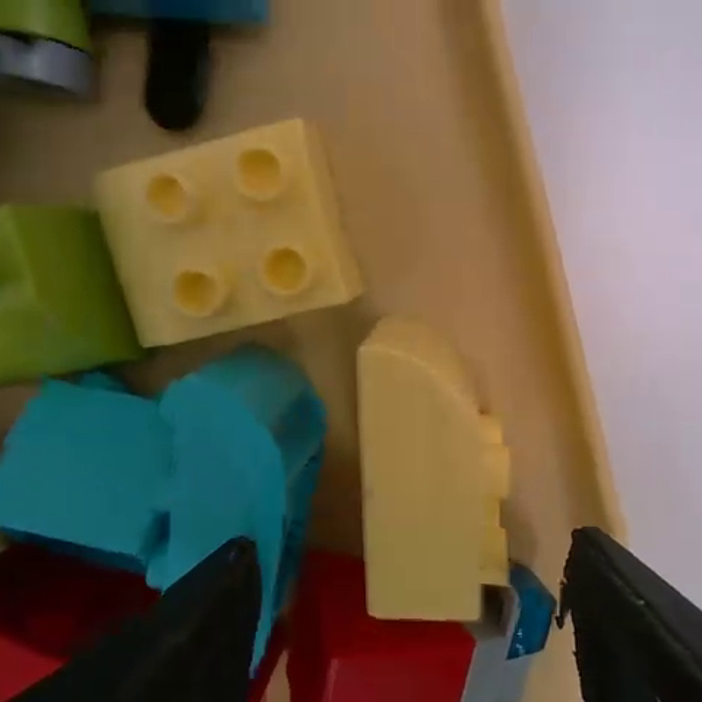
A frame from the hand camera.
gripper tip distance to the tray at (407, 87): 9 cm.
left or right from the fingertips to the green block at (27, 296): Left.
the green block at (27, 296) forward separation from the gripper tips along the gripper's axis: 2 cm.
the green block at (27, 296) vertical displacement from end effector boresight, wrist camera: Up: 4 cm.
